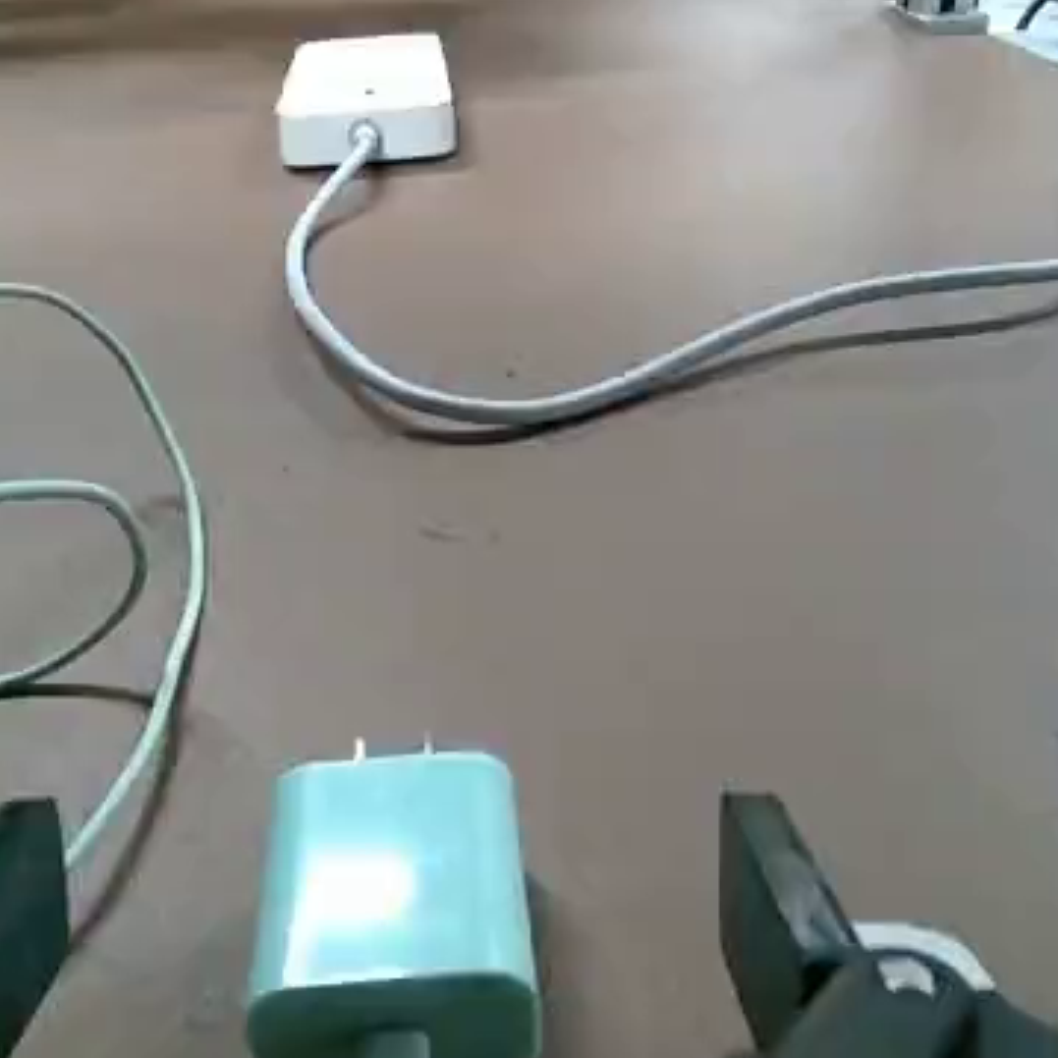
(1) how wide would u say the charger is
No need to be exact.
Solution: 4 cm.
